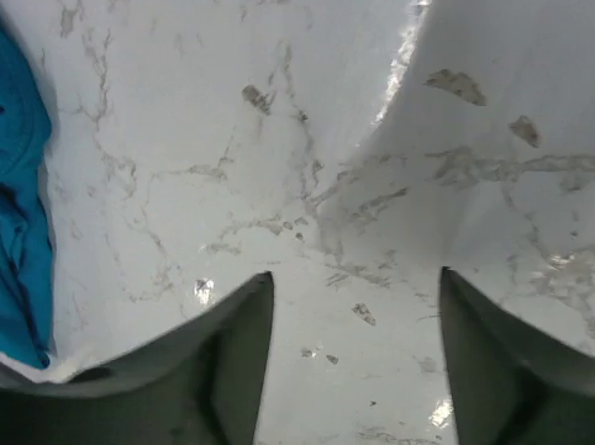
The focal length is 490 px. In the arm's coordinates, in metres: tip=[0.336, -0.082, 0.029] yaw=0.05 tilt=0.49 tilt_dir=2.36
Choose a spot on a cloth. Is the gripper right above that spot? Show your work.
Cloth: at (5, 305)
Going straight down, the gripper lands at: (373, 254)
Offset right in the image ≈ -0.203 m
Offset up in the image ≈ -0.073 m
Image right, in the arm's axes = (cos(yaw), sin(yaw)) = (cos(0.05), sin(0.05)) = (0.999, 0.050)
Image up, in the arm's axes = (-sin(yaw), cos(yaw)) = (-0.050, 0.999)
Move = offset right × image right + offset up × image up = -0.203 × (0.999, 0.050) + (-0.073) × (-0.050, 0.999) = (-0.199, -0.083) m
New position = tip + move = (0.336, -0.082) + (-0.199, -0.083) = (0.137, -0.165) m
Distance to move = √((-0.199)² + (-0.083)²) = 0.216 m
Lined up (within 0.02 m)? 0.216 ≥ 0.02, so no
